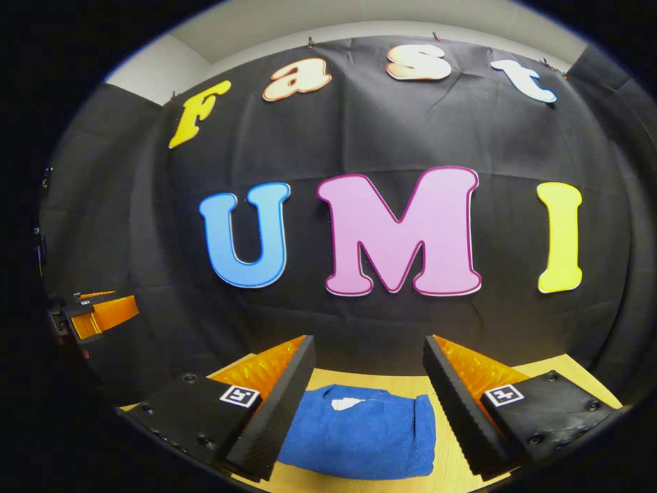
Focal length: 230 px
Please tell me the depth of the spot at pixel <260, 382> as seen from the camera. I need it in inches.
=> About 3.4 inches.
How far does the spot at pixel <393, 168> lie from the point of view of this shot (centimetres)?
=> It's roughly 46.2 centimetres from the lens.
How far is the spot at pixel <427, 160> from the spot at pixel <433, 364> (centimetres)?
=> About 47.0 centimetres, straight-line.
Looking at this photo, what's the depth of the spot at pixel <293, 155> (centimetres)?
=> It's about 55.2 centimetres away.
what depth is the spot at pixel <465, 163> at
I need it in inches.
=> It's roughly 15.9 inches from the lens.
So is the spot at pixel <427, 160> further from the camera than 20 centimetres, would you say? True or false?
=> true
